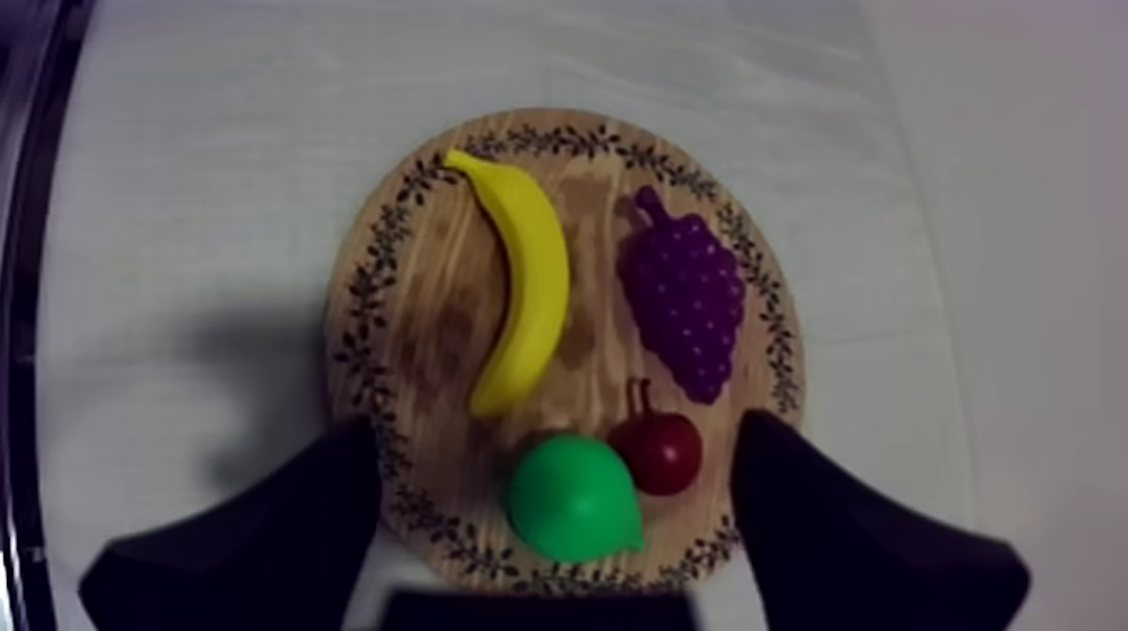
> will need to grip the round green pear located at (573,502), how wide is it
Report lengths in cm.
6.2 cm
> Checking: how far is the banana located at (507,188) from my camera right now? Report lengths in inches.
13.7 in
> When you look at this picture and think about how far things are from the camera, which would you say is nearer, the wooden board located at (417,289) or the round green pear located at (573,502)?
The round green pear
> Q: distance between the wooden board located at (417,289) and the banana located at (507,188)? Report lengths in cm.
7.3 cm
